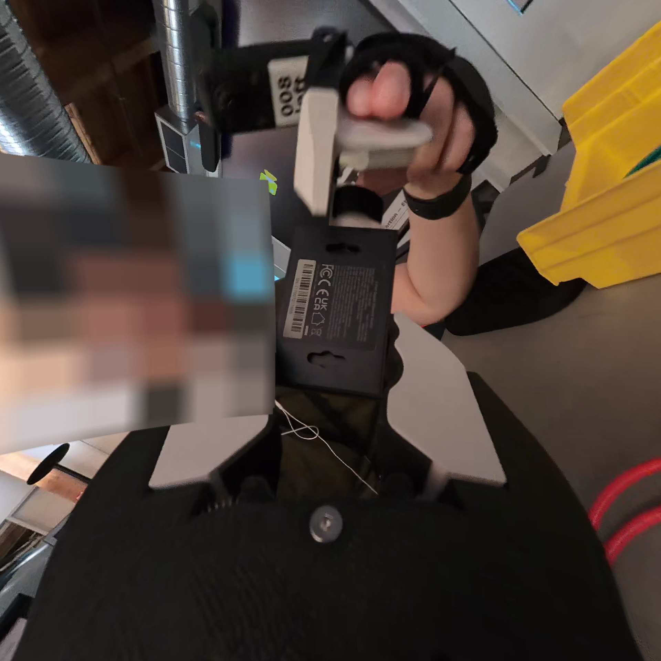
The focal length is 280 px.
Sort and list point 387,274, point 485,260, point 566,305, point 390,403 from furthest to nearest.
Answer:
point 485,260, point 566,305, point 387,274, point 390,403

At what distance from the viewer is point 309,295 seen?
0.131 m

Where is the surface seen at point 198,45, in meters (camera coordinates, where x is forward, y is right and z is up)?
(1.247, -0.595, 1.282)

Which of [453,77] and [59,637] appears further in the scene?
[453,77]

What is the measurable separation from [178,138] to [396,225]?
3123 mm

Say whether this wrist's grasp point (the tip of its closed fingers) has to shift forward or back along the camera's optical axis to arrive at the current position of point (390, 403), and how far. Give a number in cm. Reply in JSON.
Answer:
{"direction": "back", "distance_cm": 6.5}

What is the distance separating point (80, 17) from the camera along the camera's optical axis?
2117 millimetres

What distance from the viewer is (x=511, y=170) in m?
2.244

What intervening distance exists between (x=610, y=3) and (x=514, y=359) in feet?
8.687

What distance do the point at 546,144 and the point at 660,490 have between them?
2.580 m

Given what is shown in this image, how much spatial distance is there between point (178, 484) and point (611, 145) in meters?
0.486

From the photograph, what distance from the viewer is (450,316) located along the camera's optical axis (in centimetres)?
41.7

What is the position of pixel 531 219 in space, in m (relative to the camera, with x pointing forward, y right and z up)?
(0.415, 0.300, 0.166)

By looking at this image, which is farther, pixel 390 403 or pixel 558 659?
pixel 390 403

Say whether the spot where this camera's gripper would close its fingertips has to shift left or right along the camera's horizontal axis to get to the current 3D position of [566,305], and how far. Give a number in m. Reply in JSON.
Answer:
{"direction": "right", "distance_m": 0.238}

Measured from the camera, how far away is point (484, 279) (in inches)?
15.60

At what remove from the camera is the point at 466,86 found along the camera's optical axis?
156 mm

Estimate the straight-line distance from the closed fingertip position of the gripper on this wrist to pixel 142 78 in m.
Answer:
4.253

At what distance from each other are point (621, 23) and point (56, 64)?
12.170 ft

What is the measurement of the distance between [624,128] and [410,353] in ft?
1.336

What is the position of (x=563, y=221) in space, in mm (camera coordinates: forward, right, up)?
(212, 178, 83)

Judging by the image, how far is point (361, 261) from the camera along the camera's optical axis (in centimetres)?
13.3

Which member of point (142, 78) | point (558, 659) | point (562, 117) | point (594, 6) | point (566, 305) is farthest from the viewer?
point (142, 78)

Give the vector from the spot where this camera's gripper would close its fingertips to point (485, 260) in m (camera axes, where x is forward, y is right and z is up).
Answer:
(0.311, 0.256, 0.108)

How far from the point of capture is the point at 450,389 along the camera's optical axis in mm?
84

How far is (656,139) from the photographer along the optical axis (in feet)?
0.939

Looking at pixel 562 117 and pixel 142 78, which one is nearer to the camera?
pixel 562 117
